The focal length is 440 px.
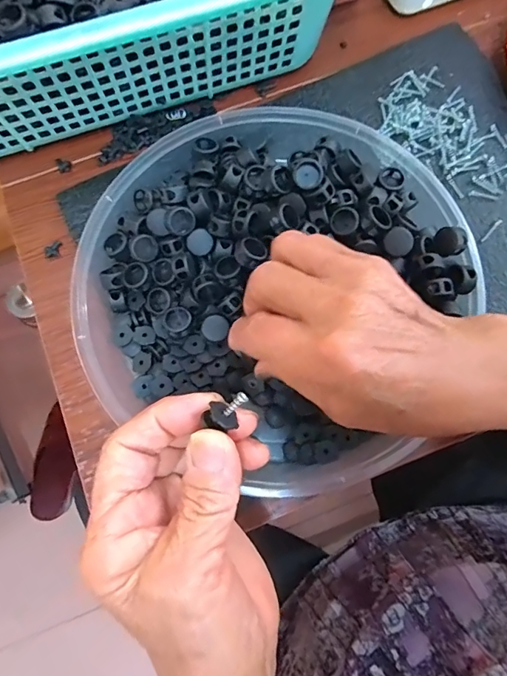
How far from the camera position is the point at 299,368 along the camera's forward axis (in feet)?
0.63

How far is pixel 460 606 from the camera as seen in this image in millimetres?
280

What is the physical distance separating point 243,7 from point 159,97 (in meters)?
0.09

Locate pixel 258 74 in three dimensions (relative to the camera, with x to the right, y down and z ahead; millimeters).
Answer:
(3, -195, 321)

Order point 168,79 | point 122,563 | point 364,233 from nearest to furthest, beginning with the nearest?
point 122,563, point 364,233, point 168,79

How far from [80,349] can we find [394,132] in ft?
0.85

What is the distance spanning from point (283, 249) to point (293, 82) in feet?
0.67

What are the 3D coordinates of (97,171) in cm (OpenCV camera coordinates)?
(-11.7, -12.4, 32.4)

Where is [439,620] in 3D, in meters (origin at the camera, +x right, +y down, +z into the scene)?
(0.115, 0.176, 0.279)

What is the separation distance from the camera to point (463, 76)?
0.33 meters

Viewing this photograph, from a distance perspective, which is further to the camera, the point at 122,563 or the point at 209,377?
the point at 209,377

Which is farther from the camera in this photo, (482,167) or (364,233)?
(482,167)

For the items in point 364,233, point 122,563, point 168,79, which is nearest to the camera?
point 122,563

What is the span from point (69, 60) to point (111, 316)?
151 mm

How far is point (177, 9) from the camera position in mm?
247

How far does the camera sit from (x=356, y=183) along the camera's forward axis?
0.27 metres

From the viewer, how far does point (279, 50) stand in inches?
11.90

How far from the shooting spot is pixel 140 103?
30.8 centimetres

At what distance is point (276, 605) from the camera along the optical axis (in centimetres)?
19.7

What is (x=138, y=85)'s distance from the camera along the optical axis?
29.0cm

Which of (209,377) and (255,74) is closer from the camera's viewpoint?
(209,377)

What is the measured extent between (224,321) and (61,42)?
17.9cm

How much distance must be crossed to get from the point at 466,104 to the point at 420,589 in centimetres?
33.7
